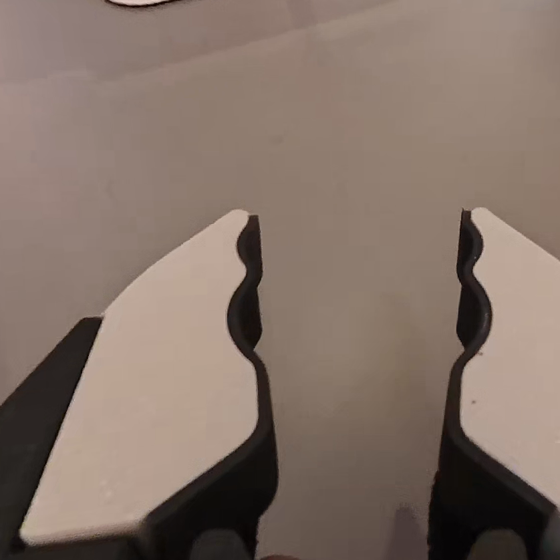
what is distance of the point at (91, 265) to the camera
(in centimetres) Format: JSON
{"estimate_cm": 26.6}

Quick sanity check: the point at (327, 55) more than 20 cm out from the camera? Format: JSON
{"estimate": true}

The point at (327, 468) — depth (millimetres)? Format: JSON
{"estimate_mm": 209}

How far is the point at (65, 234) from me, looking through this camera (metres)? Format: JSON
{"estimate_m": 0.276}

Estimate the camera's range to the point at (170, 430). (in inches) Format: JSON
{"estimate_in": 3.0}

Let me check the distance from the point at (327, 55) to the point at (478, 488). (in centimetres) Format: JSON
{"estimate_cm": 32.9}

